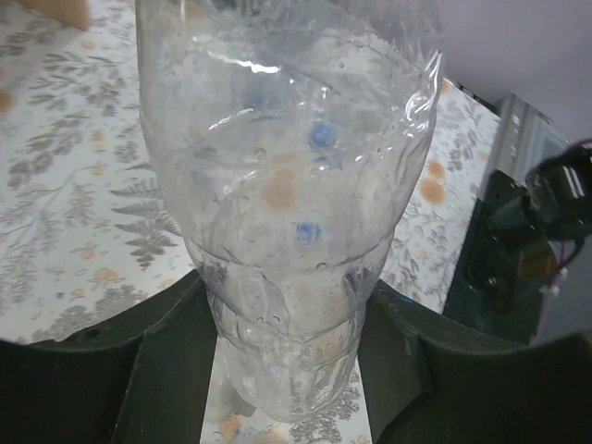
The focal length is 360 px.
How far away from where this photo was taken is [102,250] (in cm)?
33.7

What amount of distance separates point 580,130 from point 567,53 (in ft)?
0.487

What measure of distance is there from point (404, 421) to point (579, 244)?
0.444 metres

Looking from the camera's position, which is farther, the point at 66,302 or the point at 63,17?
the point at 63,17

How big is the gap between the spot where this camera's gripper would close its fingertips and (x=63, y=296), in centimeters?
25.8

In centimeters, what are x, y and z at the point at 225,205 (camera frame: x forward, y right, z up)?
(6.8, -1.2, 0.4)

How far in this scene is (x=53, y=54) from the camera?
1.323ft

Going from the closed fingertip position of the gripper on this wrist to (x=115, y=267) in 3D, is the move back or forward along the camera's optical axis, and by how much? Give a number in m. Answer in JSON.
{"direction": "forward", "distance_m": 0.185}

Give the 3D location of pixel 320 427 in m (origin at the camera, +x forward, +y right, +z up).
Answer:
(0.332, 0.029, -0.186)

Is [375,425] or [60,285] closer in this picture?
[375,425]

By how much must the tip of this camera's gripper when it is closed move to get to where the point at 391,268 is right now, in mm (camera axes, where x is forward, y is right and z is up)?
(273, 121, -32)

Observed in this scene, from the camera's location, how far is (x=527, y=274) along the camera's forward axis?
1.509ft

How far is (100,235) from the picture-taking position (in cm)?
34.2

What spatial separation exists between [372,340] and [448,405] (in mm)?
50

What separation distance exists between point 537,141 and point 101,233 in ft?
2.216

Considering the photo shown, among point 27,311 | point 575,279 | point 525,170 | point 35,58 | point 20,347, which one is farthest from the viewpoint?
point 525,170

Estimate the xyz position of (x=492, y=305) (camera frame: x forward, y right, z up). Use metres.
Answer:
(0.444, 0.252, -0.099)

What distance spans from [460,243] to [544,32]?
0.365 meters

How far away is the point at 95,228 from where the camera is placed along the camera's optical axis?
1.124 feet

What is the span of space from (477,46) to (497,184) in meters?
0.248

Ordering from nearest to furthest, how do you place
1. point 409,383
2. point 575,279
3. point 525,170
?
point 409,383 → point 575,279 → point 525,170

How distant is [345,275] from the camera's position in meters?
0.074

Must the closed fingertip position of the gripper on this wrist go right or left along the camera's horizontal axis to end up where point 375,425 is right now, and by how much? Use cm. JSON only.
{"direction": "right", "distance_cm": 2.6}

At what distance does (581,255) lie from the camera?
0.533 metres

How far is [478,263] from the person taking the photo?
1.501 feet

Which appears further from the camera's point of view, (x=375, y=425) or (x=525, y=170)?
(x=525, y=170)

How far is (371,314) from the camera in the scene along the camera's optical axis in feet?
0.353
